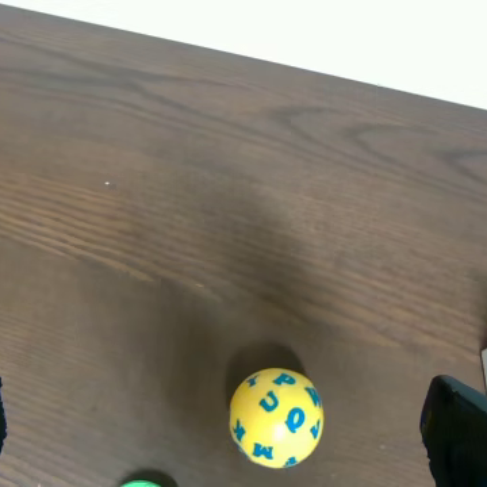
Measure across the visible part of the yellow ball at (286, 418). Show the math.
True size ~ 6.1 cm
Opposite edges: (230, 418), (322, 418)
Size in the image = 322 - 230 = 92 px
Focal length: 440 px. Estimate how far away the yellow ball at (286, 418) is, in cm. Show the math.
Distance = focal length * true size / size in the image = 440 * 6.1 / 92 = 29.2 cm
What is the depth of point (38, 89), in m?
0.52
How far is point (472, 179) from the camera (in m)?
0.48
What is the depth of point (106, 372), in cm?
35.3
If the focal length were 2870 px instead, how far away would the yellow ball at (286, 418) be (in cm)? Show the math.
Distance = focal length * true size / size in the image = 2870 * 6.1 / 92 = 190.3 cm
